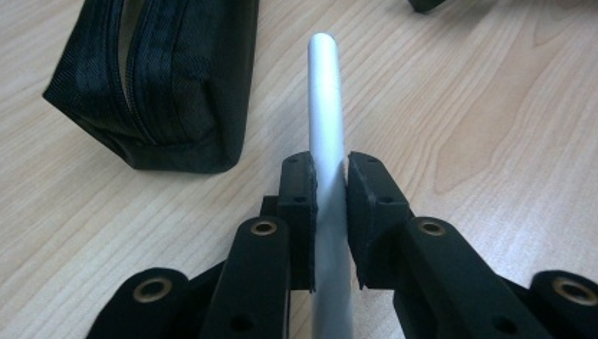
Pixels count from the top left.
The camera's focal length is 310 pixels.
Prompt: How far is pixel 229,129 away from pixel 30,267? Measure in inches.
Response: 4.1 in

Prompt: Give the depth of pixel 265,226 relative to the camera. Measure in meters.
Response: 0.075 m

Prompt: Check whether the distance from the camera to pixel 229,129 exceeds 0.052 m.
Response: yes

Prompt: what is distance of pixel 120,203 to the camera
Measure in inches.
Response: 5.8 in

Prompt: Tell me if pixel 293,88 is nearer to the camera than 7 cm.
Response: no

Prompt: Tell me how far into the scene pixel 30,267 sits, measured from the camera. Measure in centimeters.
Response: 13.4 cm

